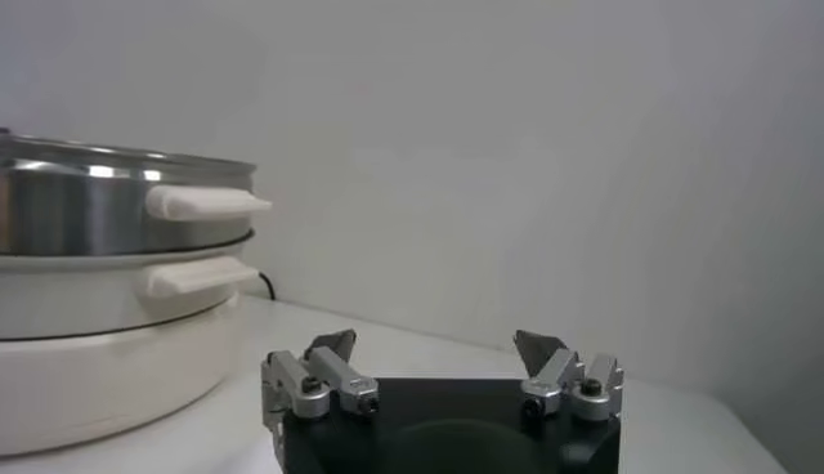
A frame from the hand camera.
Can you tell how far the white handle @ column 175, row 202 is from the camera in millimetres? 296 mm
